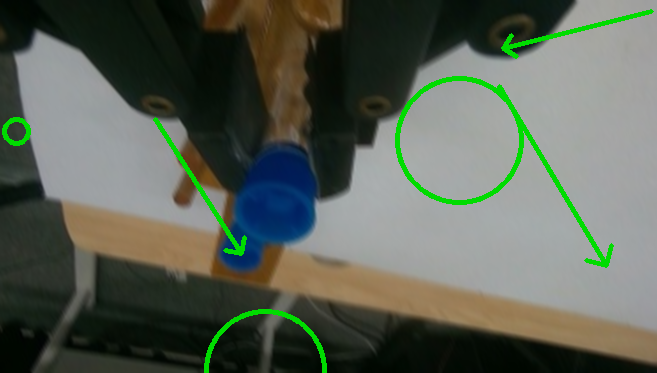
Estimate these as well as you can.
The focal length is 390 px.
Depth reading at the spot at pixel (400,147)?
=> Maybe 26.6 centimeters.
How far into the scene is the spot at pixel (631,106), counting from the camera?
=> I'd say 24.3 centimeters.
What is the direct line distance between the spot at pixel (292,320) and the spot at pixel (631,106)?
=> The distance is about 163.8 centimeters.
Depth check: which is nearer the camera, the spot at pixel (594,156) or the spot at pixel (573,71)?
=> The spot at pixel (573,71) is nearer the lens.
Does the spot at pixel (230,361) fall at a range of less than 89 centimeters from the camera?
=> No
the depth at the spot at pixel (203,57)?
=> 7.3 centimeters or so.
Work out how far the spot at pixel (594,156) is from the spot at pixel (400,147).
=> I'd say 13.9 centimeters.
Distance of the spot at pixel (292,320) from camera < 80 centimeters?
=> No
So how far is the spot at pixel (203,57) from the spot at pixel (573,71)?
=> About 23.3 centimeters.
